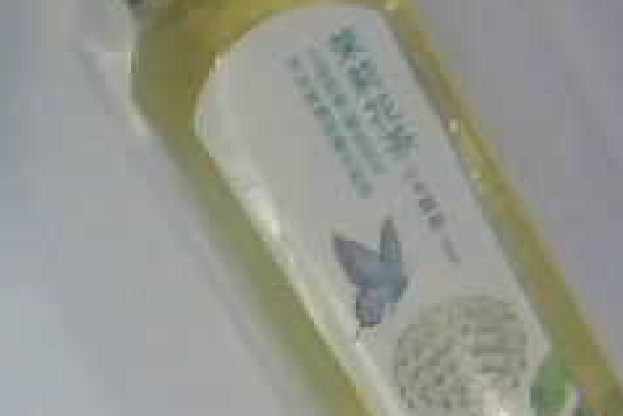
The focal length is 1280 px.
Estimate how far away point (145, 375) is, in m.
0.321
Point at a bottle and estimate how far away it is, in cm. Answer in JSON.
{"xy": [359, 197], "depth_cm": 25.6}
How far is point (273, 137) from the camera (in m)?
0.254
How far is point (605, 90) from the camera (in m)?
0.317
